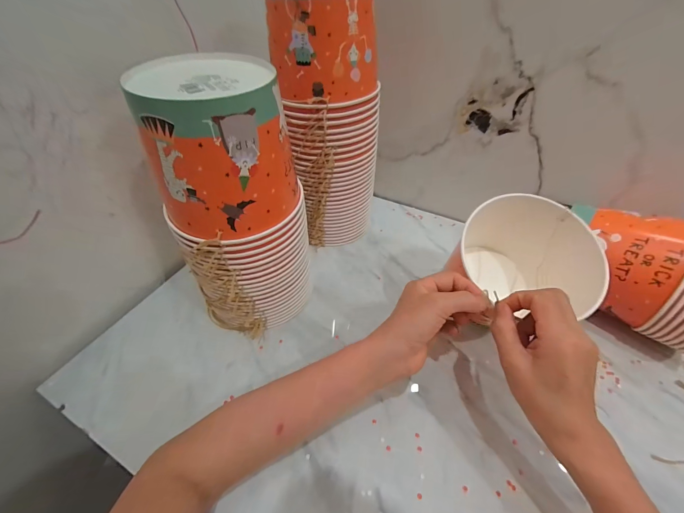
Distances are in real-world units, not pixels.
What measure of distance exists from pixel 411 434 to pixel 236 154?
357mm

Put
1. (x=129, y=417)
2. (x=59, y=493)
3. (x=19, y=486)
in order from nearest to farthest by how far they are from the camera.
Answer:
(x=129, y=417)
(x=19, y=486)
(x=59, y=493)

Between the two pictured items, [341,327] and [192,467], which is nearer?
[192,467]

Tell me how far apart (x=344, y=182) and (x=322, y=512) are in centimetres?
42.6

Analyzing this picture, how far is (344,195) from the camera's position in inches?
19.72

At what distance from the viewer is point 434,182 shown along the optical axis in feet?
1.936

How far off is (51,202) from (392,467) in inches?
20.15

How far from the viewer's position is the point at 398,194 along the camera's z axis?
645mm

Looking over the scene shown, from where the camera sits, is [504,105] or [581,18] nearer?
[581,18]

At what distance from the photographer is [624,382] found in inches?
15.21

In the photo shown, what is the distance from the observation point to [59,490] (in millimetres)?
484

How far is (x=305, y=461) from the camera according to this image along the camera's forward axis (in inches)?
12.79

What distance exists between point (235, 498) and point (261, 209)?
0.983 ft

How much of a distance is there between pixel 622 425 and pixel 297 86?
0.578 meters

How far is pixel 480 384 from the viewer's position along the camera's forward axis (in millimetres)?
385

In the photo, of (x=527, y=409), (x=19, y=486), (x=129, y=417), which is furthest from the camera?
(x=19, y=486)

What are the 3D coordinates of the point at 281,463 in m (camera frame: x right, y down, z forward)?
(-0.067, 0.228, 0.324)

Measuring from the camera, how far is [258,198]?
29.5 cm

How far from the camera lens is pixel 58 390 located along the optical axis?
372mm

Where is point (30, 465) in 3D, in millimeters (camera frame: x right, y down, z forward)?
(-463, 311, 437)

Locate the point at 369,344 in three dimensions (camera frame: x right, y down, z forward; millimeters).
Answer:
(27, 87, 290)

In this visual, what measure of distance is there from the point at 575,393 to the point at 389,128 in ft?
1.674

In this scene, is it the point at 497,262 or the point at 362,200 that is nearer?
the point at 497,262
